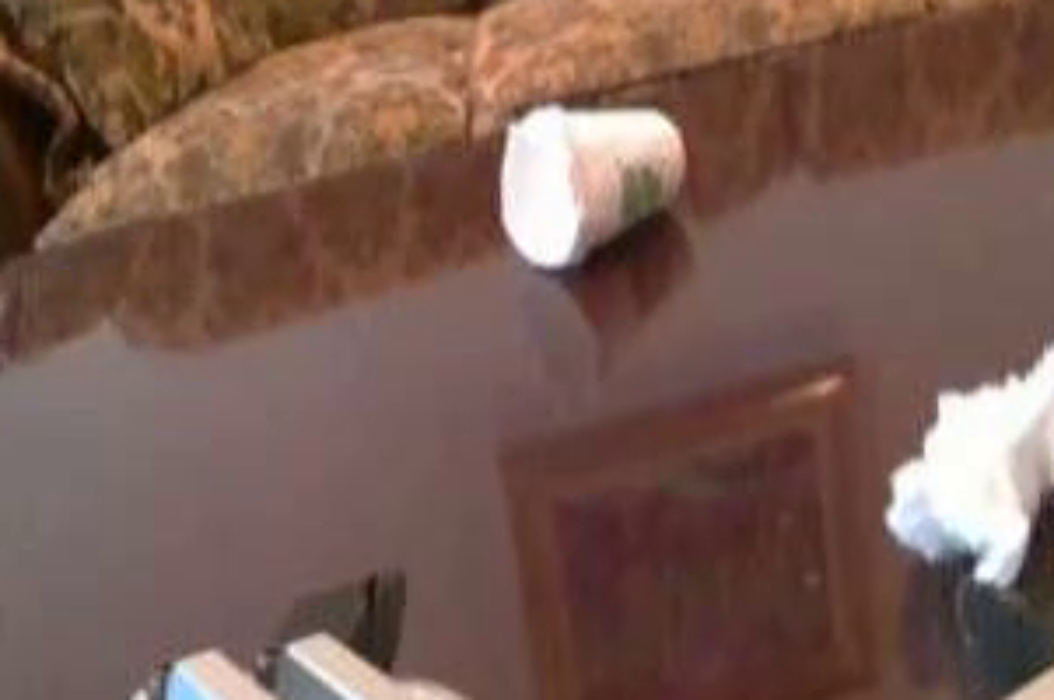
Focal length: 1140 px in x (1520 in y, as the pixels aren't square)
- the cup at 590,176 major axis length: 10.9 centimeters
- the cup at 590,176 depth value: 63.6 centimeters
